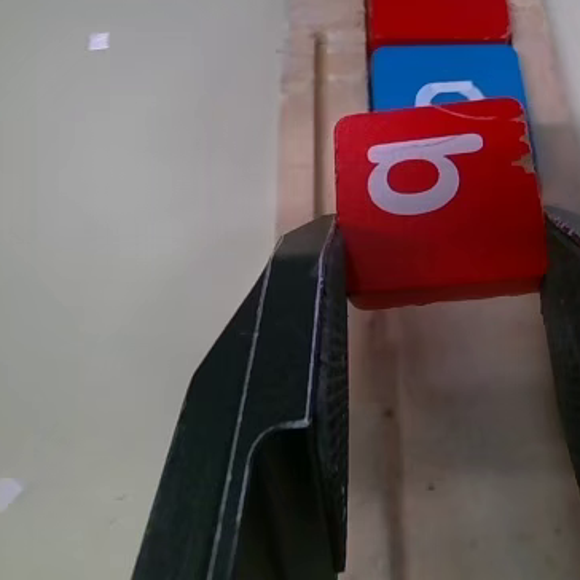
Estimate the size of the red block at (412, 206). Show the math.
Actual span ≈ 3.0 cm
Endpoints: (339, 215), (537, 192)
Span in the image = sqrt((537 - 339)^2 + (215 - 192)^2) = 199 px
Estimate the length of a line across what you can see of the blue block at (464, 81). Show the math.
Actual span ≈ 3.1 cm
Endpoints: (372, 81), (521, 81)
Span in the image = 521 - 372 = 149 px
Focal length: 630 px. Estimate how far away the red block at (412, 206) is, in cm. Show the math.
Depth = focal length * actual span / span in the image = 630 * 3.0 / 199 = 9.5 cm
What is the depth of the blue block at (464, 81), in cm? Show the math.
Depth = focal length * actual span / span in the image = 630 * 3.1 / 149 = 13.1 cm
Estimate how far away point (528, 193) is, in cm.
9.6
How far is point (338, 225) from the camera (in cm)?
9.6
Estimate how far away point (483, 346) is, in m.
0.110
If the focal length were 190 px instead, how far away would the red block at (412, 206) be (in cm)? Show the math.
Depth = focal length * actual span / span in the image = 190 * 3.0 / 199 = 2.9 cm
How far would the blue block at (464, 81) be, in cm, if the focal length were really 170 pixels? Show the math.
Depth = focal length * actual span / span in the image = 170 * 3.1 / 149 = 3.5 cm
